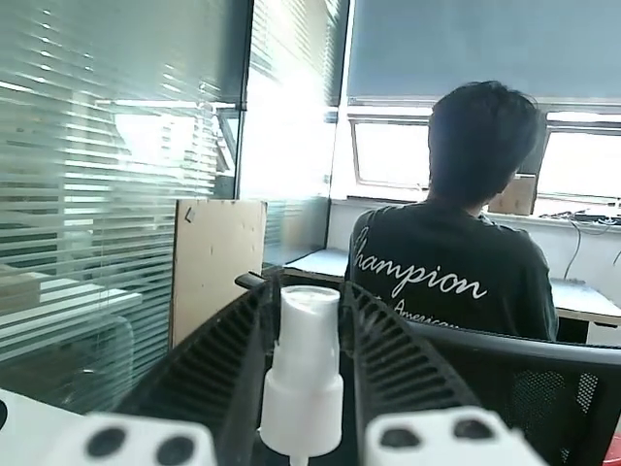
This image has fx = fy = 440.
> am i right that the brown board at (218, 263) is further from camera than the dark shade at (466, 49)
No.
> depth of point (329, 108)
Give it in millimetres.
2201mm.
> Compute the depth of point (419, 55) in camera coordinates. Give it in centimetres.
225.6cm.
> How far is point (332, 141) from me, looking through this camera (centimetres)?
232.7cm.
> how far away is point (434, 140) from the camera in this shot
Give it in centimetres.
87.5cm.
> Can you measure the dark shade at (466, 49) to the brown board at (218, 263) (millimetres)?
1680mm.
